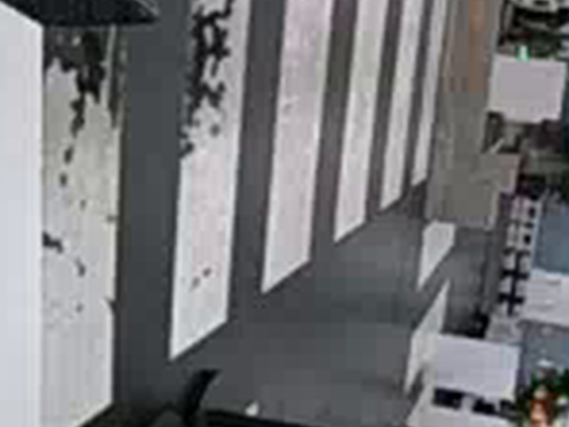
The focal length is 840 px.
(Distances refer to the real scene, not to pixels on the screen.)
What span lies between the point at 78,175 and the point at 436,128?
4.75 metres

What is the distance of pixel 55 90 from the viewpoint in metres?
1.89

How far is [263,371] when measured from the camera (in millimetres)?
3431

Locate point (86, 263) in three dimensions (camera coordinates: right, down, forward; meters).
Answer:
(-0.453, 0.121, 2.105)

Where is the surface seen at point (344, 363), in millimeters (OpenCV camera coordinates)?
(351, 856, 4760)

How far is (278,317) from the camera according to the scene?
3534mm

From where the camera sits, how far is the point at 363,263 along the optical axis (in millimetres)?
4853

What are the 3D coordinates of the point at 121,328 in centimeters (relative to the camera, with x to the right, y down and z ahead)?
(-41.1, 30.4, 229.6)

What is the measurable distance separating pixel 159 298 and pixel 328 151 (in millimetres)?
1543

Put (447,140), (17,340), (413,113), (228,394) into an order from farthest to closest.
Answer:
(447,140), (413,113), (228,394), (17,340)

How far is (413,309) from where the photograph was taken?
22.579ft

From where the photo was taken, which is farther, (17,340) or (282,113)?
(282,113)

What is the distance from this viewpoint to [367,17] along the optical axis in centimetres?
407.5

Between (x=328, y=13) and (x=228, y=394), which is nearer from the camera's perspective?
(x=228, y=394)

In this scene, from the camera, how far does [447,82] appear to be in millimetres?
6517

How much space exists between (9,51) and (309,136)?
301.0 cm

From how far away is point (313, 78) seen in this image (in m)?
3.44

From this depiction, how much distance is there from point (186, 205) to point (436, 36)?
370.2 centimetres

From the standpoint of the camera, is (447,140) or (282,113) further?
(447,140)

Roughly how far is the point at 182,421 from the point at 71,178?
109.1 cm

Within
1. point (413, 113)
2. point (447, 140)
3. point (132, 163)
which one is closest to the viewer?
point (132, 163)

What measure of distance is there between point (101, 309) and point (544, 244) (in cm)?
1207.9

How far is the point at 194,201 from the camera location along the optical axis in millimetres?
2607
